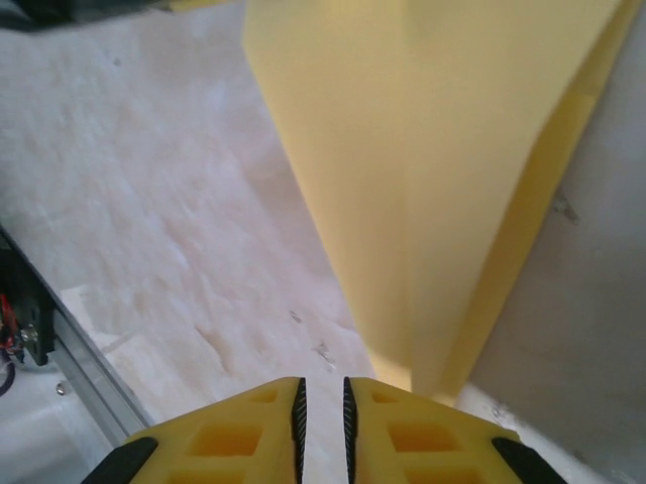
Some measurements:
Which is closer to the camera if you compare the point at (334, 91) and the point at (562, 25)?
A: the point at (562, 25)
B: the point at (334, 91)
A
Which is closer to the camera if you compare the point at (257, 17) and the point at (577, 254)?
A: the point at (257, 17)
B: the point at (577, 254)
B
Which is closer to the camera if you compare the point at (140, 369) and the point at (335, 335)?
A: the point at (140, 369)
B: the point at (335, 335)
B
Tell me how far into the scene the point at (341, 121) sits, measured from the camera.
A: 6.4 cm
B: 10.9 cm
B
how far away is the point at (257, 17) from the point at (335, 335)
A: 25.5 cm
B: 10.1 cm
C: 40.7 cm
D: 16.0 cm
B
